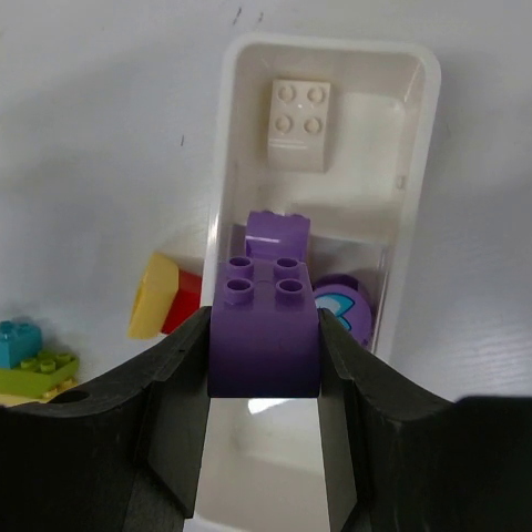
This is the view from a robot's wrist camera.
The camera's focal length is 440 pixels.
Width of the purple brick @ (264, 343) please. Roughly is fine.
Probably around 3cm.
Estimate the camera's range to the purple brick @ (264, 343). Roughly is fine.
Depth: 12cm.
